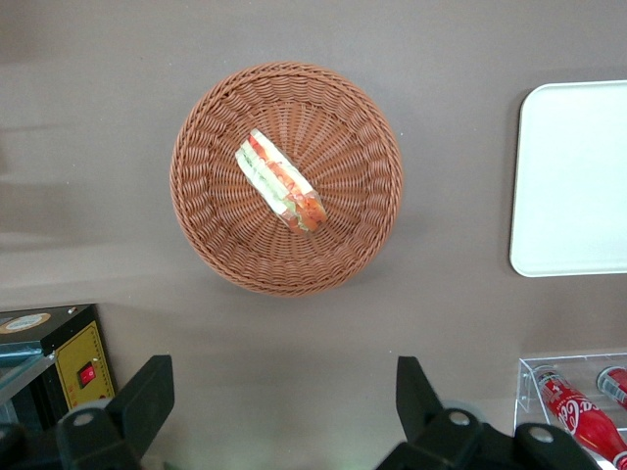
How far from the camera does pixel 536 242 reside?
0.545m

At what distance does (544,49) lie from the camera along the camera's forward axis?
0.489 m

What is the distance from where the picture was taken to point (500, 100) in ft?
1.651

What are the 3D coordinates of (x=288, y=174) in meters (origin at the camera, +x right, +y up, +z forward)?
(-0.031, 0.073, 0.424)

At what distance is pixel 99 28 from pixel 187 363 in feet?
1.597

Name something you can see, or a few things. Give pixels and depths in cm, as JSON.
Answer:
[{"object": "basket", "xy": [211, 245], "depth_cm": 50.6}, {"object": "sandwich", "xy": [280, 181], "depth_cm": 42.4}, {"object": "tray", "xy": [572, 176], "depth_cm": 52.4}]

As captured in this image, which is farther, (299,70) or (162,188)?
(162,188)

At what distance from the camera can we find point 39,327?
1.634 ft

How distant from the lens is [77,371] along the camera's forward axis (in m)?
0.517

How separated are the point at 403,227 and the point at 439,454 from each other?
1.553 ft

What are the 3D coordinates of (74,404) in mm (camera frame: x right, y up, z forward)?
(-324, -221, 506)

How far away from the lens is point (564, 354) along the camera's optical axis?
0.591 metres

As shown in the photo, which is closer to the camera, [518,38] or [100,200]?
[518,38]

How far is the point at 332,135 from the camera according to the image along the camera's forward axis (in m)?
0.504

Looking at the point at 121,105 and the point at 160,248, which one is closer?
the point at 121,105

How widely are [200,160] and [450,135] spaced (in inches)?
13.23

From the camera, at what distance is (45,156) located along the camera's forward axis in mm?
523

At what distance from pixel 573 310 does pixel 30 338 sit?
29.56 inches
